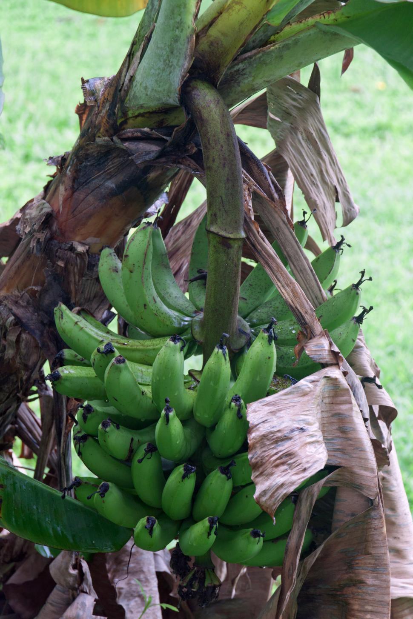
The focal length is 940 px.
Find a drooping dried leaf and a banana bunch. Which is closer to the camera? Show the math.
Drooping dried leaf: at (309, 153), depth ≈ 157.2 cm
Banana bunch: at (180, 414), depth ≈ 130.7 cm
Compare the depths: 130.7 < 157.2
Answer: banana bunch
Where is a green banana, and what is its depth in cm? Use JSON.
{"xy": [95, 338], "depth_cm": 138.8}
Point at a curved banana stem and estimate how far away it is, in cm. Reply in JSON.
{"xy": [219, 210], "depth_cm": 127.2}
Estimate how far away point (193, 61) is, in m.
1.295
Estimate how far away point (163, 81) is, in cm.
128.2
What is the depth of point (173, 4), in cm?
126.3
